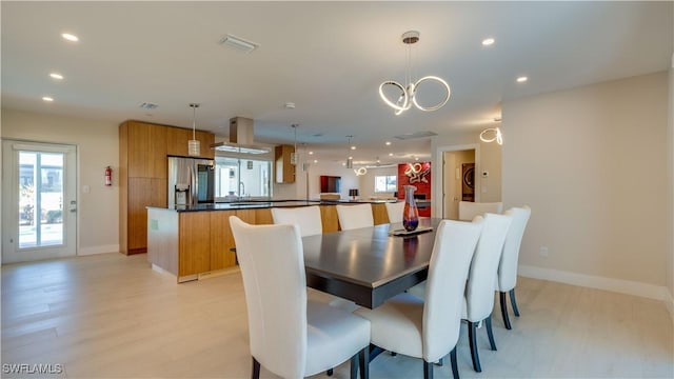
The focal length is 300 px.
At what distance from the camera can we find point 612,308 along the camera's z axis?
2.94 meters

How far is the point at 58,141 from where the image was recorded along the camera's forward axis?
5195mm

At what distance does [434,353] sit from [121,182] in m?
6.26

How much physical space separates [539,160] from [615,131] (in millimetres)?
785

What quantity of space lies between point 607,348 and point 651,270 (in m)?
1.83

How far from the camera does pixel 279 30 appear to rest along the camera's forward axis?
2381 millimetres

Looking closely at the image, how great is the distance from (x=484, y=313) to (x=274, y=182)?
723cm

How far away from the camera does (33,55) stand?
2822mm

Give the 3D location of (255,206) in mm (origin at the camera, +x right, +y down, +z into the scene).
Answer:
(-1194, 254, 4449)

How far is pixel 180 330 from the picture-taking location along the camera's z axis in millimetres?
2488

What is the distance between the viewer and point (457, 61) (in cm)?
294

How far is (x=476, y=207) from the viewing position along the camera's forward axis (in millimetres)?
3695

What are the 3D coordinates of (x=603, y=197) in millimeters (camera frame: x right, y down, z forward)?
(3106, 92, 3539)

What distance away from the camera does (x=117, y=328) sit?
2.49 metres

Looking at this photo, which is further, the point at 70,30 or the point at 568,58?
the point at 568,58

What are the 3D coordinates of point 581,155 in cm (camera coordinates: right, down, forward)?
(296, -41, 368)

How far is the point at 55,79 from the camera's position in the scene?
3463 millimetres

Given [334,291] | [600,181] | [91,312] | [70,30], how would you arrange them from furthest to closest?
[600,181] > [91,312] > [70,30] > [334,291]

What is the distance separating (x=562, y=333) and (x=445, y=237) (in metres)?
1.83

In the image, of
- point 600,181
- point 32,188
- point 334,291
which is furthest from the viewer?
point 32,188

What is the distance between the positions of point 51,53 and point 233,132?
2.63 meters

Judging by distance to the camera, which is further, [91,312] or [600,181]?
[600,181]

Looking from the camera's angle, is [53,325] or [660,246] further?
[660,246]
